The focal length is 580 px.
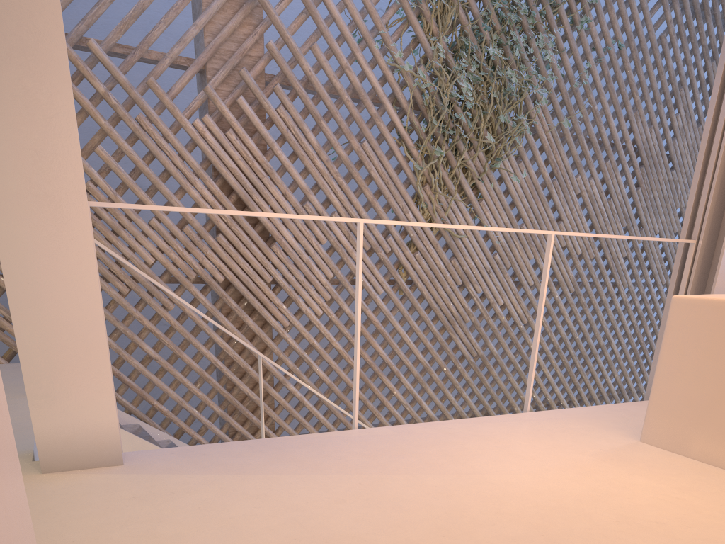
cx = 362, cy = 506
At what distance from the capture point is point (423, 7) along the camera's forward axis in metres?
2.55

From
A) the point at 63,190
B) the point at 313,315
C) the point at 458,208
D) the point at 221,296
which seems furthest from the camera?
the point at 458,208

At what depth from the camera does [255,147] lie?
239 centimetres

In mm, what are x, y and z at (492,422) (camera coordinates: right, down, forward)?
(357, -230, 1601)

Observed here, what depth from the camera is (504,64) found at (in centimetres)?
291

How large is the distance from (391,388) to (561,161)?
159cm

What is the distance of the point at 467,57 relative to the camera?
2.73 meters

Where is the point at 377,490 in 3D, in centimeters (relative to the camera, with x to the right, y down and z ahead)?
(3, -3, 110)

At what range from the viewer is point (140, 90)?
2.16 metres

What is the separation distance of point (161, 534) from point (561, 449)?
3.09ft

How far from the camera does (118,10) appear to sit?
10.5 feet

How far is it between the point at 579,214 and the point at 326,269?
1.74 meters

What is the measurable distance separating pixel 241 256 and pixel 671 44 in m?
2.94

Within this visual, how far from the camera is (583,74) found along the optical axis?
10.2 ft

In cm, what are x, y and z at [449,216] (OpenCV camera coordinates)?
(45, -149, 299)

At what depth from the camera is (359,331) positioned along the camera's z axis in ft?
4.63

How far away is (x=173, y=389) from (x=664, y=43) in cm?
342

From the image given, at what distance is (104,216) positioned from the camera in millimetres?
2191

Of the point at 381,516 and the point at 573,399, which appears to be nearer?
the point at 381,516

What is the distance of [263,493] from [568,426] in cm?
93

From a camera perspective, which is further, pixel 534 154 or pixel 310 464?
pixel 534 154

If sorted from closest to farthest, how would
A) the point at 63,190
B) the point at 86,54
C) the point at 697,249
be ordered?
the point at 63,190
the point at 697,249
the point at 86,54

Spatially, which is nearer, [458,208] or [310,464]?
[310,464]
